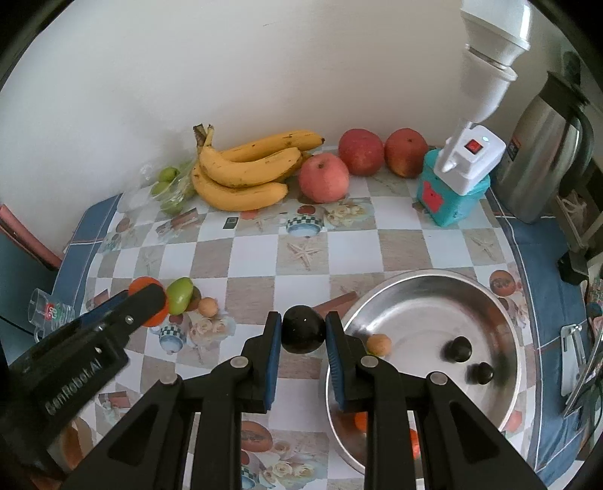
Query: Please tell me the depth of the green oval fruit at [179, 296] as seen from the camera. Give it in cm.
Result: That's 26.4 cm.
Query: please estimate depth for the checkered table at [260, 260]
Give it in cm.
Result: The depth is 29.6 cm.
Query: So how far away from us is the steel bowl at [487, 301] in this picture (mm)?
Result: Close to 196 mm.
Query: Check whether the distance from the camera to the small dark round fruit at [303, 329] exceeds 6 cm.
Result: yes
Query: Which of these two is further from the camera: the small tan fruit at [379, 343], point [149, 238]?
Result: Point [149, 238] is farther.
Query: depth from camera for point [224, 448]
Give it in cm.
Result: Maybe 4.0 cm.
